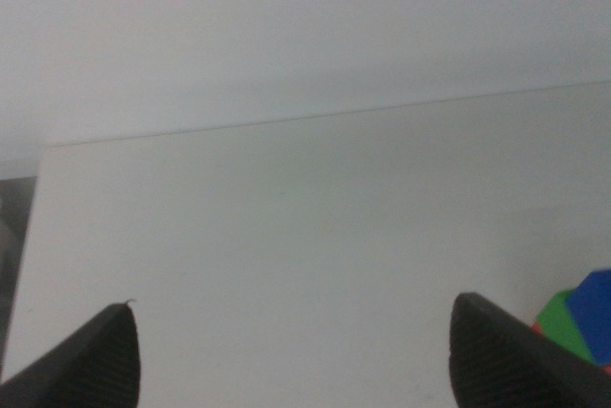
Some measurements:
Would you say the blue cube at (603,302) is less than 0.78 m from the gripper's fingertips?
yes
